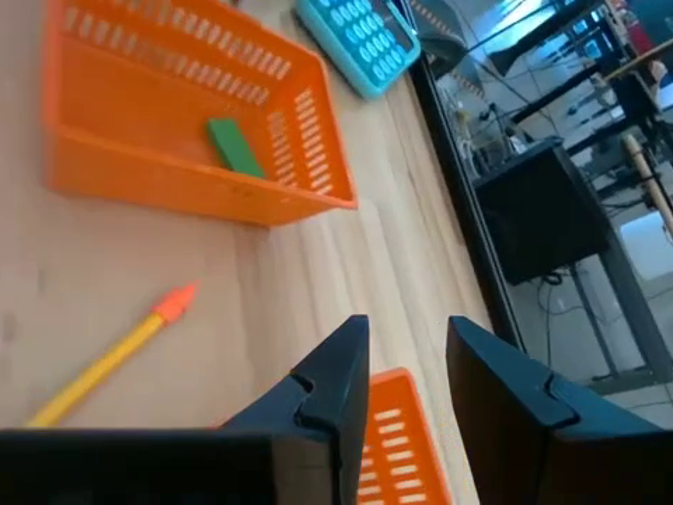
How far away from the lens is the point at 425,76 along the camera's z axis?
523 mm

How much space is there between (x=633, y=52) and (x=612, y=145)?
2.107 ft

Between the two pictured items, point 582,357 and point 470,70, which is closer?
point 582,357

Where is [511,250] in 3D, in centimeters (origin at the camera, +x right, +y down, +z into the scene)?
(90.4, -1.1, 230.7)

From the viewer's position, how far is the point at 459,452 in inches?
12.91

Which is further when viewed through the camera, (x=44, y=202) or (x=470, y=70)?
(x=470, y=70)

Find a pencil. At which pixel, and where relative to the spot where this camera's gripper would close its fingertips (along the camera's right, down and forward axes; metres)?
(114, 357), offset (-0.109, 0.023, 0.085)

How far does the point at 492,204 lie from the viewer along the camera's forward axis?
7.474ft

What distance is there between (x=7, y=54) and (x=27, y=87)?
0.018 metres

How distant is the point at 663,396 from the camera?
2.856 metres

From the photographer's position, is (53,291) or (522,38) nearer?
(53,291)

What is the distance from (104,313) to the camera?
0.203 meters

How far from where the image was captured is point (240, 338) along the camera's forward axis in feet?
0.799

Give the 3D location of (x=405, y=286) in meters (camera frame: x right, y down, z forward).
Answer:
(0.056, 0.028, 0.363)

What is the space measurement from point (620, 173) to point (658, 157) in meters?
0.241

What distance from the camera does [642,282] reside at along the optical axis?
235.1 centimetres

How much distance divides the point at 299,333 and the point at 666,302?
2.807 m

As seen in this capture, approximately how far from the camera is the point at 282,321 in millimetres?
267
